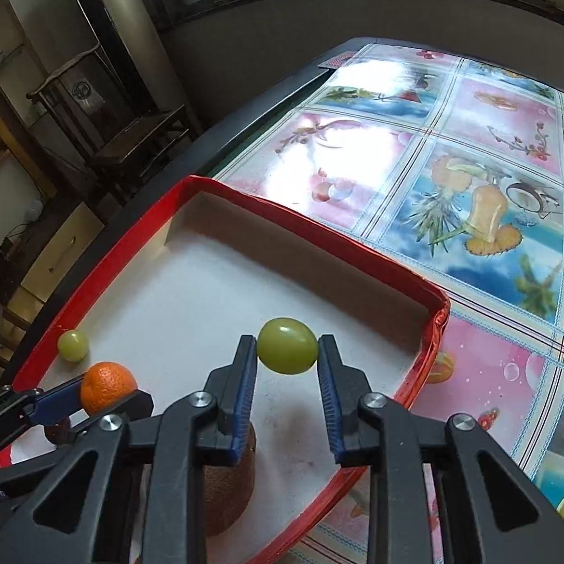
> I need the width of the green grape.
around 24 millimetres
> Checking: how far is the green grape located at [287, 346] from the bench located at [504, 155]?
around 241 millimetres
